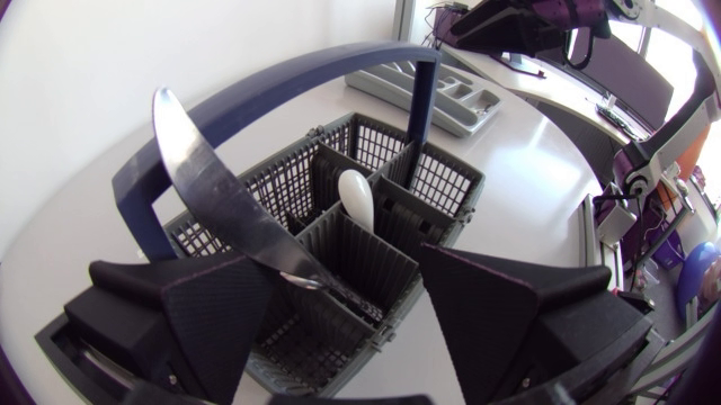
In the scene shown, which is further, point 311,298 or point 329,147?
point 329,147

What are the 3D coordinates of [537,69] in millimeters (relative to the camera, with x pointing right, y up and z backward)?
(1175, 715, -1157)

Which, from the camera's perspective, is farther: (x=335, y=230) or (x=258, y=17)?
(x=258, y=17)

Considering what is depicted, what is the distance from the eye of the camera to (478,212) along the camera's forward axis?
1.070 ft

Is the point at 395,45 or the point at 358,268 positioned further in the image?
the point at 358,268

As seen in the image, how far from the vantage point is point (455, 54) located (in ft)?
3.466

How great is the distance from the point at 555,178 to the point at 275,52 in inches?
33.28

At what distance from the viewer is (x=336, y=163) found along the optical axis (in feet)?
0.757

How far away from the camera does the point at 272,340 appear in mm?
195

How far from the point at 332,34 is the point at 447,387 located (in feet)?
3.512

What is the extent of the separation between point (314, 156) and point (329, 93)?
1.249 feet

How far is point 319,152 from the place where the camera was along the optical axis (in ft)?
0.780

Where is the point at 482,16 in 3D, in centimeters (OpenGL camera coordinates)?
(16.4, 20.6, -23.4)

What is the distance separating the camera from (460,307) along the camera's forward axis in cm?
6.9

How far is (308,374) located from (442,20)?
1.515 metres

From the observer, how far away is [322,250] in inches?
7.55

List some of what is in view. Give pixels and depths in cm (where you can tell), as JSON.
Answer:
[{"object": "table knife", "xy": [214, 185]}, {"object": "white spoon", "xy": [355, 201], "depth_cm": 17.5}]

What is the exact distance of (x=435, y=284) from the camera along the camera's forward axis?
8.8 cm
